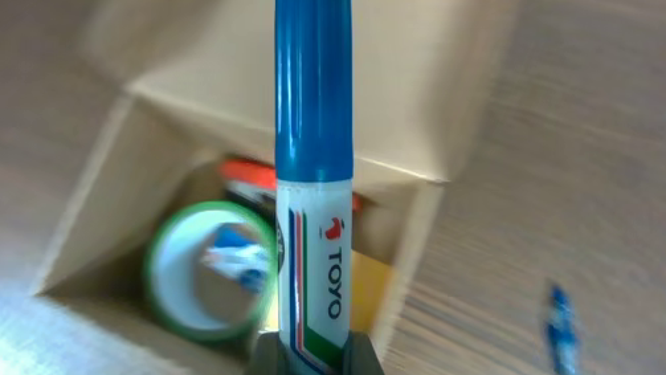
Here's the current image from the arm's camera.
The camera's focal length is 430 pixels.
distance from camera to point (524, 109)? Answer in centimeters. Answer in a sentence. The camera sees point (524, 109) at a depth of 32.2 centimetres.
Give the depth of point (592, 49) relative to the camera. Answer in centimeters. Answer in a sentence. The range from the camera to point (592, 49) is 32.5 centimetres.
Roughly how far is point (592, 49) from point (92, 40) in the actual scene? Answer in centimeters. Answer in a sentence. The vector from point (592, 49) to point (92, 40) has a length of 42.9 centimetres.
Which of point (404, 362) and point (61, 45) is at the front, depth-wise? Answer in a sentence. Of the two, point (404, 362) and point (61, 45), the one nearest the camera is point (404, 362).
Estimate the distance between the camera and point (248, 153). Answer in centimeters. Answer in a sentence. The depth at point (248, 153) is 31.2 centimetres.
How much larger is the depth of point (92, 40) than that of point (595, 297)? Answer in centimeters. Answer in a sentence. The depth of point (92, 40) minus the depth of point (595, 297) comes out to 11.4 centimetres.
